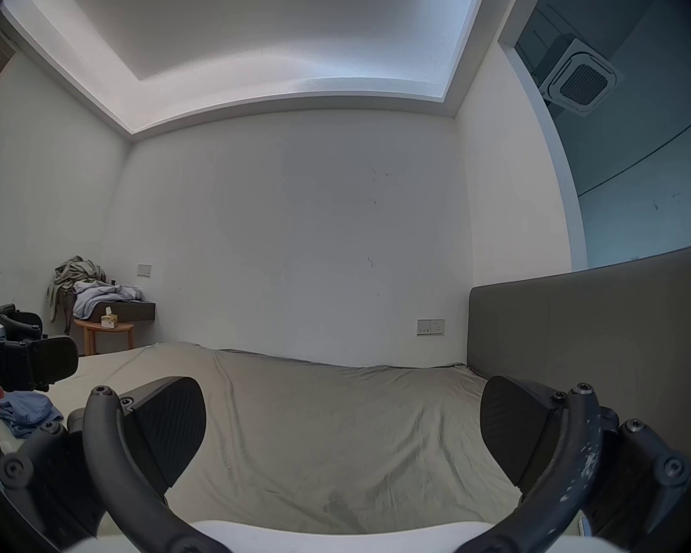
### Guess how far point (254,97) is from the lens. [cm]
Approximately 155.5 cm.

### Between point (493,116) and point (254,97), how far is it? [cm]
179.9 cm or so.

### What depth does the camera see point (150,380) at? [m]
Somewhere near 0.745 m.

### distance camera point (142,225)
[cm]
About 160.4 cm from the camera.

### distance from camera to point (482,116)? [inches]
The depth is 45.9 in.

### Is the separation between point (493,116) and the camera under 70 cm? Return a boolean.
False

